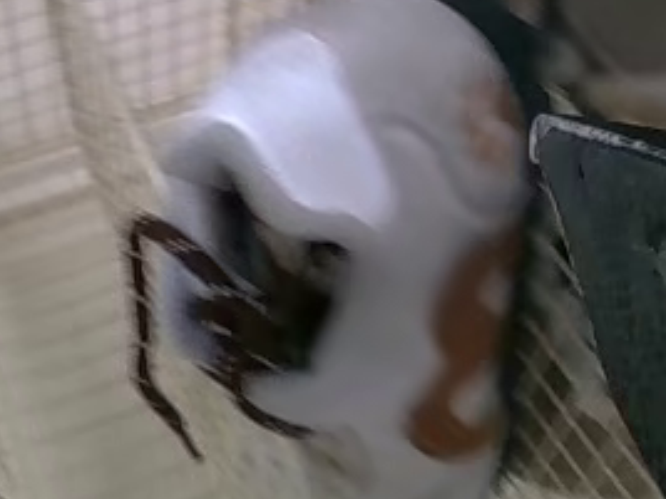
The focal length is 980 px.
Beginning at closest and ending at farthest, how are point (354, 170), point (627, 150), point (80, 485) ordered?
point (627, 150)
point (354, 170)
point (80, 485)

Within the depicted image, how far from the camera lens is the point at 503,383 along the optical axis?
0.641ft

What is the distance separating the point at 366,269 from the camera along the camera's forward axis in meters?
0.16

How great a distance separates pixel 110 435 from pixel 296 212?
224mm

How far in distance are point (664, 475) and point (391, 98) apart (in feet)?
0.27

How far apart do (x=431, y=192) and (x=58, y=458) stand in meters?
0.23

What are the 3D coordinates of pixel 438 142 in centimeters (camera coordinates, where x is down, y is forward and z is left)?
(-1.7, 15.9, -1.6)

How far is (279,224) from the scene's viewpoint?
6.01 inches

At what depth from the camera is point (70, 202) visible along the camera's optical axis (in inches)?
15.75

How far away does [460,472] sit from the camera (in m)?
0.20

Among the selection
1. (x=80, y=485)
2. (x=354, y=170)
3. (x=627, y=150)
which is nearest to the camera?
(x=627, y=150)

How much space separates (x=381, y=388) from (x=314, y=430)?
0.053ft

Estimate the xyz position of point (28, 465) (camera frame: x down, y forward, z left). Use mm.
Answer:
(76, 338, 106)

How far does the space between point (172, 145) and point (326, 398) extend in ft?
0.17

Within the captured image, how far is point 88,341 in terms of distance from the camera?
367 mm

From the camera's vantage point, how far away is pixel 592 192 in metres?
0.10

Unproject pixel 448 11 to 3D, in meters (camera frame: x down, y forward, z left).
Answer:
(-0.040, 0.165, -0.019)

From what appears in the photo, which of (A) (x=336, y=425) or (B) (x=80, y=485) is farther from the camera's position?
(B) (x=80, y=485)

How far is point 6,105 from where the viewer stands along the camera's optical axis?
42.8 cm

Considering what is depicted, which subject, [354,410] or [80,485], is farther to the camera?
[80,485]

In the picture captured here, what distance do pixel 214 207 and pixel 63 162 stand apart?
25.6cm

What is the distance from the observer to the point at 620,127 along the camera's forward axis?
10.1 centimetres
